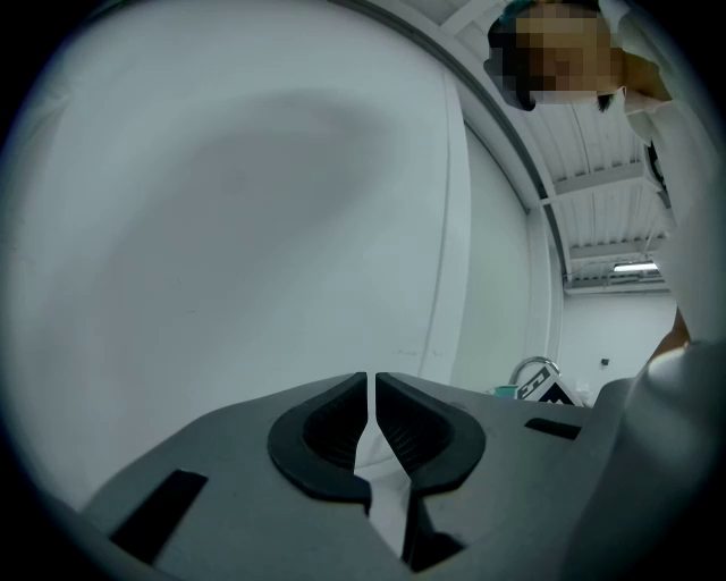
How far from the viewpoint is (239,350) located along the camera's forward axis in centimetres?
15.1

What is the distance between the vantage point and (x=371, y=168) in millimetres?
233

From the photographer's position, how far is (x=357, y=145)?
0.22m

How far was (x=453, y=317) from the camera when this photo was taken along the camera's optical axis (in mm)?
306

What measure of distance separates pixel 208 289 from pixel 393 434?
205 mm

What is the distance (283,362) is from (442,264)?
29.4cm

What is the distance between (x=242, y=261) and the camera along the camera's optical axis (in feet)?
0.51

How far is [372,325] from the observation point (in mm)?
226

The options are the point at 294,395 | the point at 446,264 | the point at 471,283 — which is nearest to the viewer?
the point at 294,395

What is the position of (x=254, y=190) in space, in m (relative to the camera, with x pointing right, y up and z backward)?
(-0.127, 0.115, -0.160)

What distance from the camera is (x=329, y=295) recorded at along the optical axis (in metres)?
0.20

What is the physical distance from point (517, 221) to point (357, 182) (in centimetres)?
159.6

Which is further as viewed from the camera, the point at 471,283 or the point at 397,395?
the point at 471,283

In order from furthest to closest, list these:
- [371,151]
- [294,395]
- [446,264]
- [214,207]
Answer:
[446,264]
[371,151]
[214,207]
[294,395]

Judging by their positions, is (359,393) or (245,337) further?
(245,337)

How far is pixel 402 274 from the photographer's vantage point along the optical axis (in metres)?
0.25

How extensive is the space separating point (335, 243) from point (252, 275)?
10.2 centimetres

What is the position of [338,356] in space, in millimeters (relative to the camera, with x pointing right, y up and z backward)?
(-33, -83, -202)

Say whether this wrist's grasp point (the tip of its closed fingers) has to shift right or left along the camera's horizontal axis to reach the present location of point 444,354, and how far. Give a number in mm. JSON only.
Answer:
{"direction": "right", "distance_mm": 138}

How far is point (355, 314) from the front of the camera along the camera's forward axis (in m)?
0.21

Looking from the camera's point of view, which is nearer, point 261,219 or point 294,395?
point 294,395

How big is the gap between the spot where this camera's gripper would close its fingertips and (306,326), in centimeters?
10.7

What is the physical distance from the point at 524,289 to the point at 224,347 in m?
1.63

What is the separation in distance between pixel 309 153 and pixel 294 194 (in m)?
0.07

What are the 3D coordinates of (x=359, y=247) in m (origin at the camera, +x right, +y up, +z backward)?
(-0.008, 0.055, -0.220)

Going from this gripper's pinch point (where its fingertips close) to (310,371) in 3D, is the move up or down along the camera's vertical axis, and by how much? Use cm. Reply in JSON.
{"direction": "down", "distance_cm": 4.2}

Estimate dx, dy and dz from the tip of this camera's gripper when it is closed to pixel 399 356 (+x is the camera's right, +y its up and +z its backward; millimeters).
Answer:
(44, -47, -135)
